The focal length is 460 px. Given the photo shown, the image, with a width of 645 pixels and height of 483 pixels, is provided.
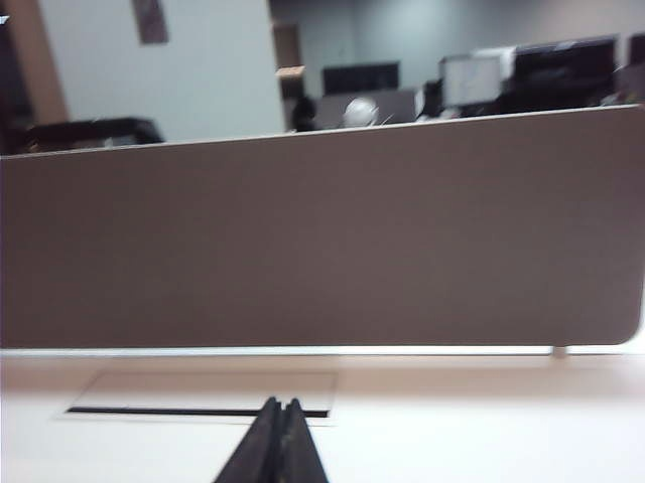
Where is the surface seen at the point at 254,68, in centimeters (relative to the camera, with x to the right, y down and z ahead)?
(-37.2, -86.2, 231.3)

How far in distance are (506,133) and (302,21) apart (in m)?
3.979

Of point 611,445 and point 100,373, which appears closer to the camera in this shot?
point 611,445

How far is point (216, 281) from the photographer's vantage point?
680 mm

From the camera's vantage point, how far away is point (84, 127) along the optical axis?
1157mm

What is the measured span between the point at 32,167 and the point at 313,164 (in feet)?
1.305

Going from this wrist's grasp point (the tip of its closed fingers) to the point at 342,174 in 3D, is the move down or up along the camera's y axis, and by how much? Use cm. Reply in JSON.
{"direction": "up", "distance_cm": 12.2}

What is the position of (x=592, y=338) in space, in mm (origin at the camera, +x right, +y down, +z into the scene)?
(367, 137, 640)

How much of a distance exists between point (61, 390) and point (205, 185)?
39.0 cm

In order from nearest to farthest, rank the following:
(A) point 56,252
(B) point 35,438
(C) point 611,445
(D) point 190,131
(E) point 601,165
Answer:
(C) point 611,445, (E) point 601,165, (B) point 35,438, (A) point 56,252, (D) point 190,131

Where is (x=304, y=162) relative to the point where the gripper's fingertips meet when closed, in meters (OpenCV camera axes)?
(-0.022, -0.138, 0.498)

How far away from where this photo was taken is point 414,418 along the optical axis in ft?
1.873

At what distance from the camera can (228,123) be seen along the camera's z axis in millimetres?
2287

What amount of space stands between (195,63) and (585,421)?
7.025 ft

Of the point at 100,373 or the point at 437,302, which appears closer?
the point at 437,302

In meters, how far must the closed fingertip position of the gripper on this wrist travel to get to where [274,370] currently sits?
0.624

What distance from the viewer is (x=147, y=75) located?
205.3 centimetres

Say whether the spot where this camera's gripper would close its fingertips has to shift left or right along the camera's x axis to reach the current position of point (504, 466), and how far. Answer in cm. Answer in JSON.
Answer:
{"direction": "right", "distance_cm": 19.6}

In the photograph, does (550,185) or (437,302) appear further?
(437,302)

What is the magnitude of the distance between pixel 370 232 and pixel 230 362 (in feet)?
1.029

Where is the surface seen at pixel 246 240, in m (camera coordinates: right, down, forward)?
(-0.116, 0.001, 0.647)

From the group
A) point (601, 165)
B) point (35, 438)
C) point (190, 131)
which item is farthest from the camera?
point (190, 131)

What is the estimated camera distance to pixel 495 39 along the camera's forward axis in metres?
3.960

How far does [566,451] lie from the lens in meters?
0.501

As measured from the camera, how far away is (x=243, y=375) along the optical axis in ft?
2.263

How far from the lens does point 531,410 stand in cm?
56.6

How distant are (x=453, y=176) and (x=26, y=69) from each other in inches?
73.27
